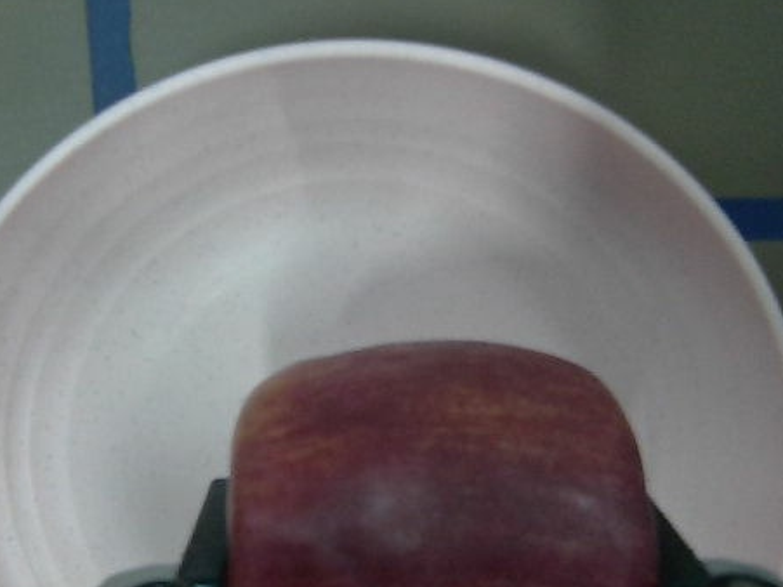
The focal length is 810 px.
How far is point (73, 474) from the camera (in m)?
0.20
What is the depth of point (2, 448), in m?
0.19
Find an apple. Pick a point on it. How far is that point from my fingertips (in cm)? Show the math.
Where the fingertips would meet: at (423, 519), depth ≈ 15.9 cm
Apple: at (445, 563), depth ≈ 11.0 cm
Forward = object depth - fingertip depth = 11.0 - 15.9 = -4.9 cm
Right of the fingertips ≈ -0.1 cm
Down from the fingertips ≈ -0.6 cm
Distance = √(forward² + right² + down²) = √((-4.9)² + (-0.1)² + (-0.6)²) = 4.9 cm
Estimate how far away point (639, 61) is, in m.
0.18
